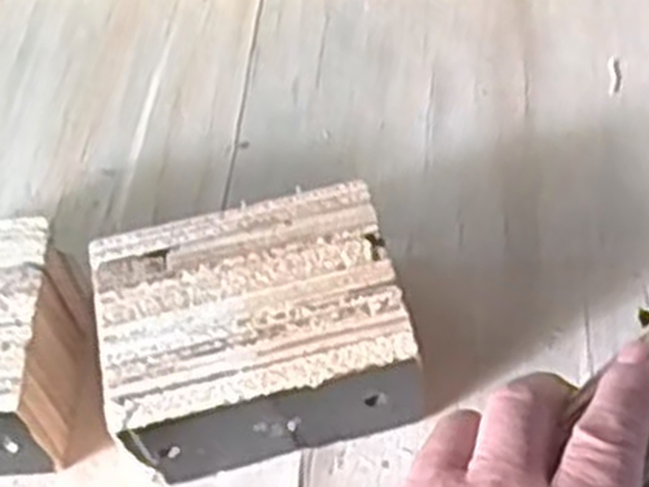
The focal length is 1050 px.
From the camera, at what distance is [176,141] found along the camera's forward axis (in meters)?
0.571

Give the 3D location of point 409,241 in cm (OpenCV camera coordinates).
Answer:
(4.1, -0.1, 50.7)

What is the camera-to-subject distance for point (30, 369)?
427 millimetres

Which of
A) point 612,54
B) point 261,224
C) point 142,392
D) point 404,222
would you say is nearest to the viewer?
point 142,392

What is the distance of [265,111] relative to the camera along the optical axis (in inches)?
22.55

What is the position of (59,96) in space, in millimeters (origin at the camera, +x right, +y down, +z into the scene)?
(-149, -83, 605)

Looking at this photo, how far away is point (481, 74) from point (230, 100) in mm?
138

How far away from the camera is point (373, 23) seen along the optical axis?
60.8cm

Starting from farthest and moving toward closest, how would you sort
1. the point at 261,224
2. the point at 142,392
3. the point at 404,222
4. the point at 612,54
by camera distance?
the point at 612,54, the point at 404,222, the point at 261,224, the point at 142,392

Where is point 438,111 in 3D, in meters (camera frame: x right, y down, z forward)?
(0.061, -0.070, 0.558)

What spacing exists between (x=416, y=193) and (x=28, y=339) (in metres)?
0.200

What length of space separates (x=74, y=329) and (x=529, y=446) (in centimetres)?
23.0

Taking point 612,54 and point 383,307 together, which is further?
point 612,54

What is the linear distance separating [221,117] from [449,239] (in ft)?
0.494

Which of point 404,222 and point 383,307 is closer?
point 383,307

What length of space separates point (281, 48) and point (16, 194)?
6.53 inches

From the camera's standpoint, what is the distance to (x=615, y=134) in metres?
0.533

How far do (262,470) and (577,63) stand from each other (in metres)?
0.278

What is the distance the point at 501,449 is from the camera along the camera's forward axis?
1.086ft

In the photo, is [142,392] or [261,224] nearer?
[142,392]

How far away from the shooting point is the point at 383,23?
60.6 cm

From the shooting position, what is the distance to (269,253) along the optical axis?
43.9 cm

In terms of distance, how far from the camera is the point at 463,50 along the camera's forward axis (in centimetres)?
58.4
